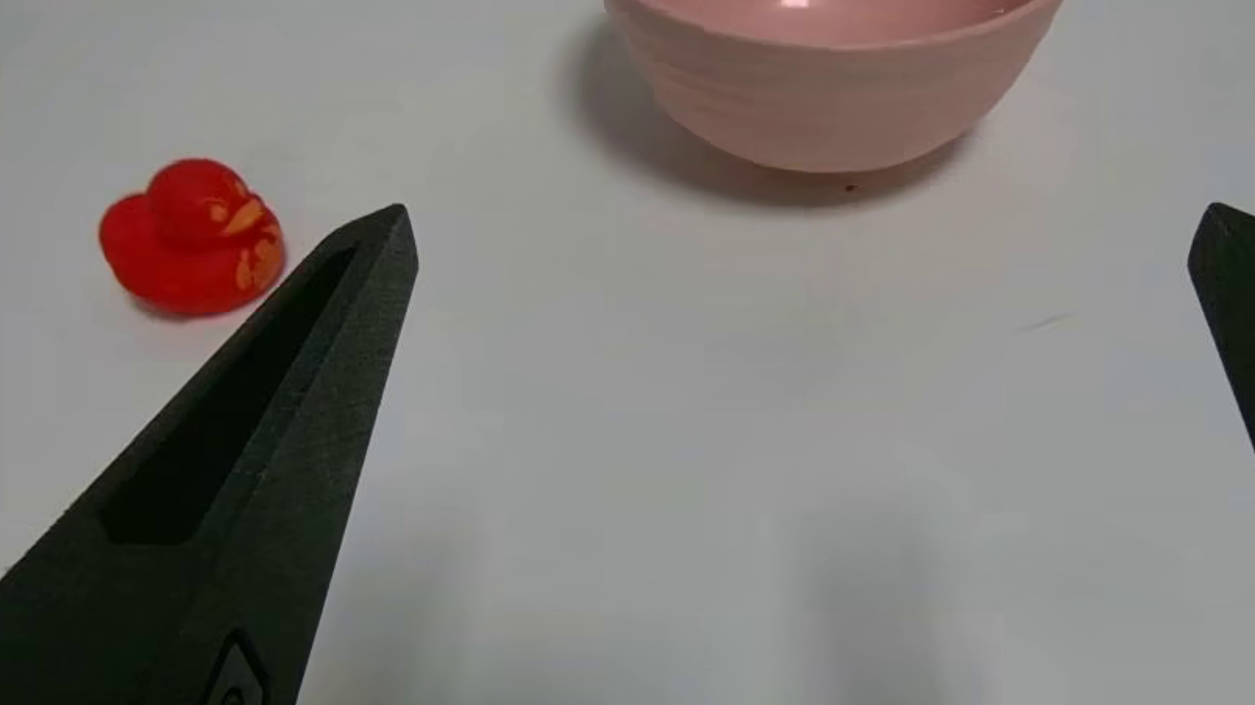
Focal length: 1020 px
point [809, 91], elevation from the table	0.058 m
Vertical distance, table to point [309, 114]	0.000 m
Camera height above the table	0.218 m
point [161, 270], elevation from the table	0.019 m
